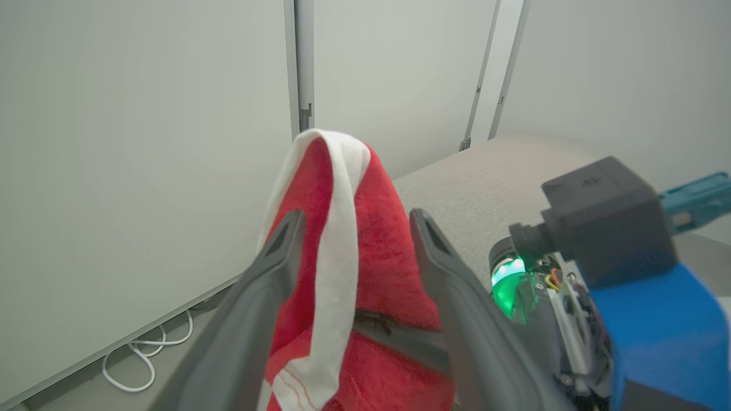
Prompt: Not the pixel distance, the real one: how far is the point at 110,99 from the point at 120,239 in inches? Digits only.
Response: 10.2

Prompt: How far off is the point at 542,168 from whoever took this picture in inches? Digits only.
Response: 30.0

Prompt: Between the point at 349,375 and the point at 438,285, how far is it in inches? Digits only.
Response: 4.1

